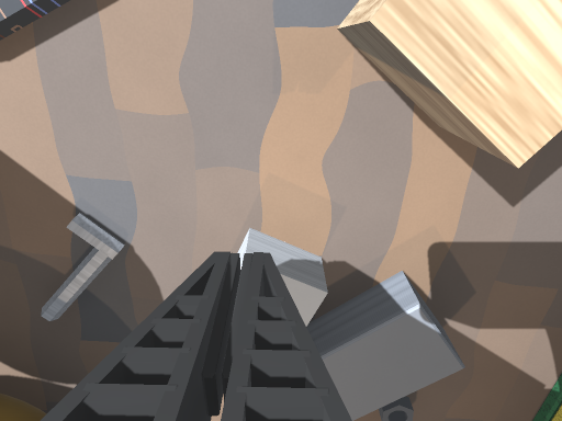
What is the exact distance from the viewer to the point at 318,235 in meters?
0.13

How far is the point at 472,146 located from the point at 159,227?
0.11 m

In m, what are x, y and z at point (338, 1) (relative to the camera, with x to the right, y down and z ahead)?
(0.016, -0.057, 0.103)

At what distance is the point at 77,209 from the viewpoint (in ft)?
0.42

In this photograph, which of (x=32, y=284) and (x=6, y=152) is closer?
(x=6, y=152)

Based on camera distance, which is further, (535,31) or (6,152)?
(6,152)

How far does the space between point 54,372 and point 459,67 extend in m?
0.18

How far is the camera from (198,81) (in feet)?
0.36

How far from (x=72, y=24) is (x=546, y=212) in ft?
0.52

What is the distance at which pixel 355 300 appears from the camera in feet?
0.46

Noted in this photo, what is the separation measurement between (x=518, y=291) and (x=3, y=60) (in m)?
0.19

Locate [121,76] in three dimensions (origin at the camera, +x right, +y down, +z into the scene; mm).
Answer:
(-47, -40, 111)

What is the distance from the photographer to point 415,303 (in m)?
0.12

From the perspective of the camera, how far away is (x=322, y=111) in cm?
11.5

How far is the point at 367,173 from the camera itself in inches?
4.84

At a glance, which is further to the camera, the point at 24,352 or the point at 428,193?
the point at 24,352

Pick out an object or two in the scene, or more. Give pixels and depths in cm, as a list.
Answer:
- nut [400,414]: 16.5 cm
- box [383,345]: 12.6 cm
- hex key [85,268]: 13.1 cm
- block [471,66]: 6.9 cm

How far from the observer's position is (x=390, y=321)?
0.12 m
